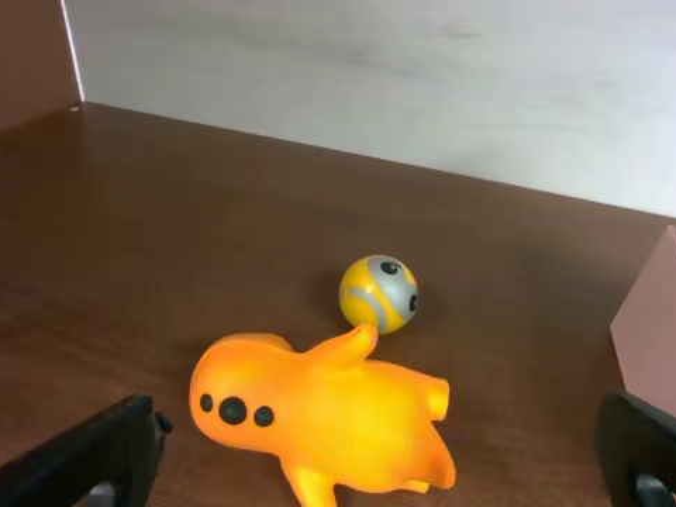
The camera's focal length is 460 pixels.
remaining fingertip advance to the orange toy animal ... 9.0 centimetres.
TCP lateral offset to the orange toy animal ... Left by 2.5 centimetres.
the ball depth estimate ... 30.7 centimetres.
the ball lateral offset from the jaws ... Left by 0.3 centimetres.
